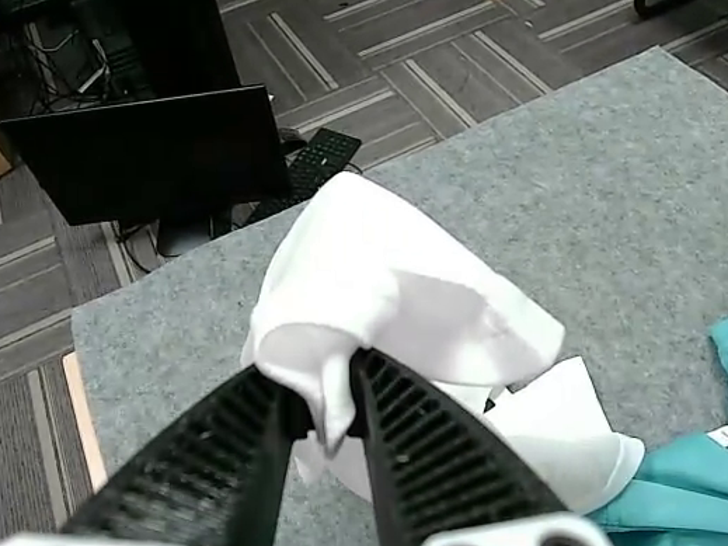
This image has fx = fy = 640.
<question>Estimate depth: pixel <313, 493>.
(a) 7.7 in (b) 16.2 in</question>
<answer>b</answer>
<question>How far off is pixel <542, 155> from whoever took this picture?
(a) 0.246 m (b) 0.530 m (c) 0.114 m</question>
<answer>b</answer>
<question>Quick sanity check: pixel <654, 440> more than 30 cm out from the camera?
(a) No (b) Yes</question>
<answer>b</answer>
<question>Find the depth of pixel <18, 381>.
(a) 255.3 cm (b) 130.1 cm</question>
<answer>b</answer>
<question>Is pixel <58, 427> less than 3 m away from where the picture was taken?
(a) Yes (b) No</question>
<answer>a</answer>
